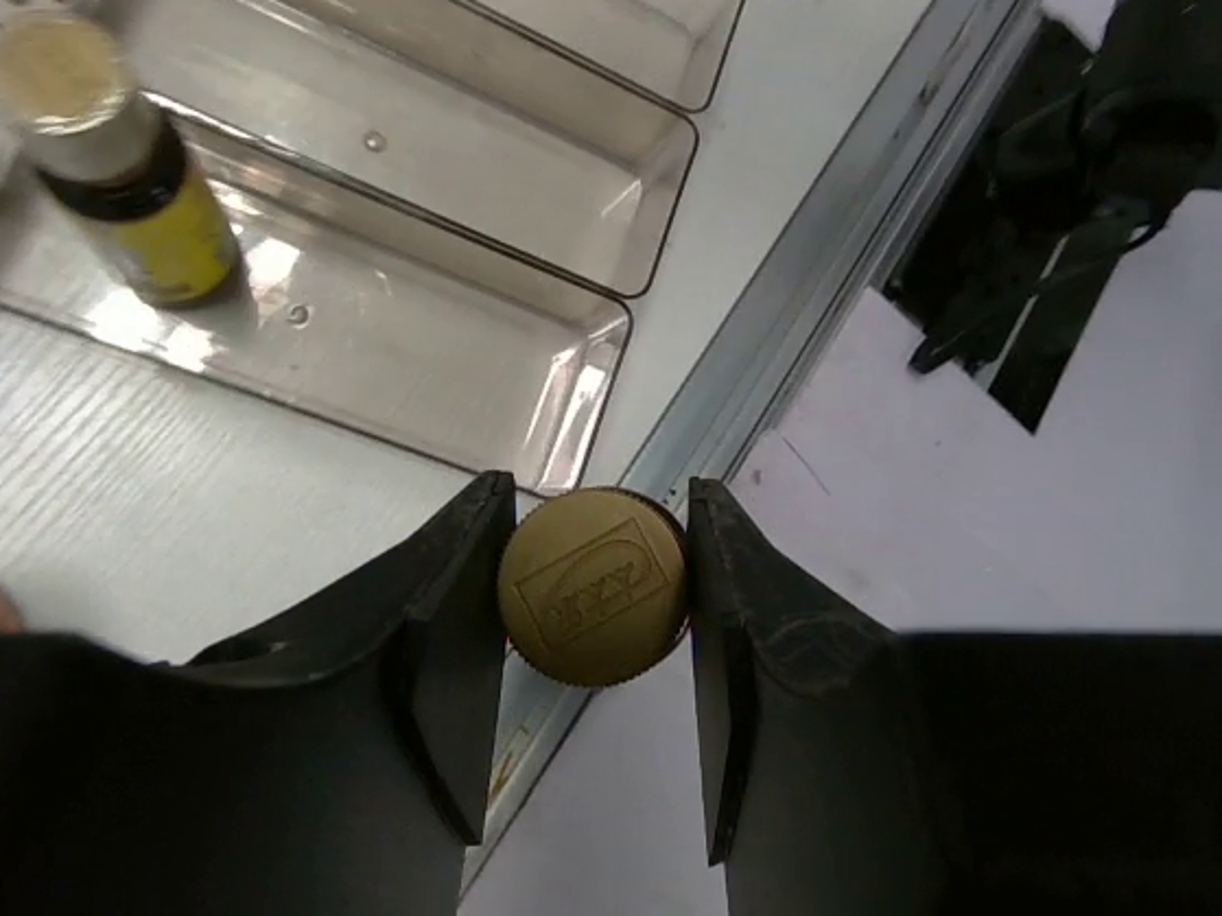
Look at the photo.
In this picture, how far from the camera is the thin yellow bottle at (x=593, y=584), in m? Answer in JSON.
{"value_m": 0.117}

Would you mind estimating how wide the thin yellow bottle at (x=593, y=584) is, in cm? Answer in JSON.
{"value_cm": 2.6}

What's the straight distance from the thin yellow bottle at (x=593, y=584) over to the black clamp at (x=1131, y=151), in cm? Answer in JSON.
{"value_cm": 33.3}

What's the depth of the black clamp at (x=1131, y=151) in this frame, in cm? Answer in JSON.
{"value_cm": 34.5}

